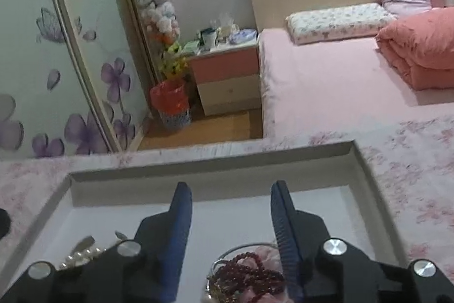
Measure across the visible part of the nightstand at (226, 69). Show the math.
Physical size ≈ 46.4 cm
Opposite edges: (222, 44), (234, 111)
Apparent size = sqrt((234 - 222)^2 + (111 - 44)^2) = 68 px
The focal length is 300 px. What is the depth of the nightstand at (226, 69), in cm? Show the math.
Depth = focal length * physical size / apparent size = 300 * 46.4 / 68 = 204.7 cm
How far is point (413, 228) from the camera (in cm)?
20.5
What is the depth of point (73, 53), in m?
1.433
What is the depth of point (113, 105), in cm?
174.4
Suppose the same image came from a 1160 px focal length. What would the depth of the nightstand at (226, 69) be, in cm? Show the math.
Depth = focal length * physical size / apparent size = 1160 * 46.4 / 68 = 791.5 cm
